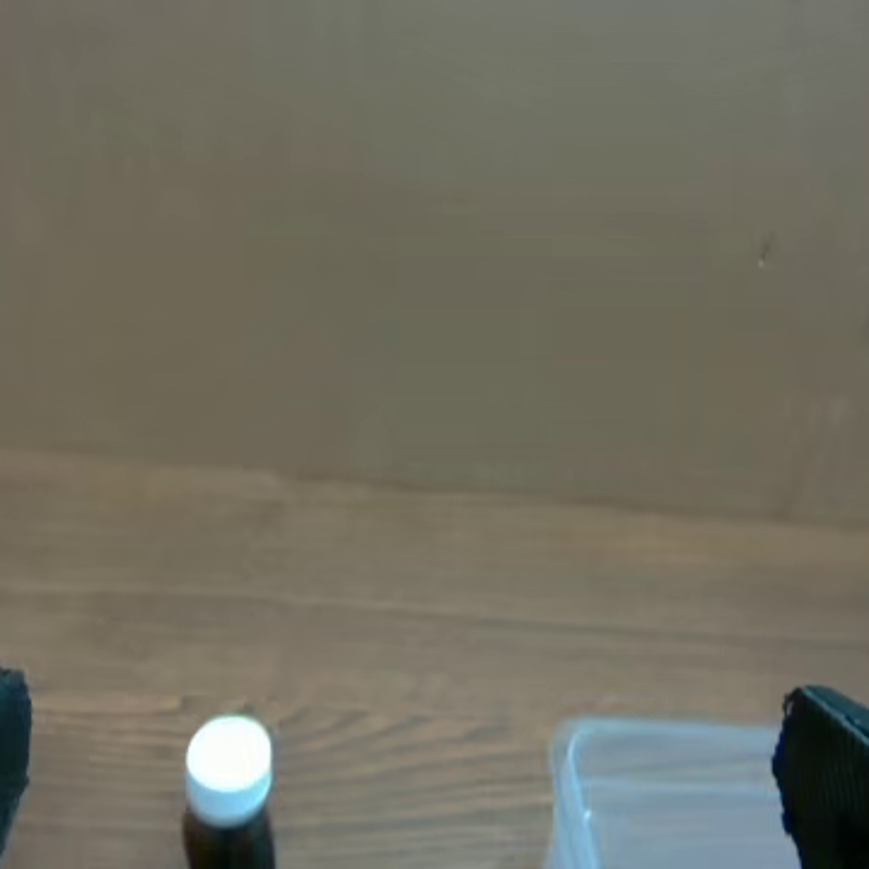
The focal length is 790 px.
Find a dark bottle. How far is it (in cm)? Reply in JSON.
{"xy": [230, 761], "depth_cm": 27.0}
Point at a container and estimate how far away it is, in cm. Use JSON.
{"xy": [665, 783], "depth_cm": 33.6}
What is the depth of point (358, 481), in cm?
66.2
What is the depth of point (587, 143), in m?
0.533
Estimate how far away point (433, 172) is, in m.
0.542
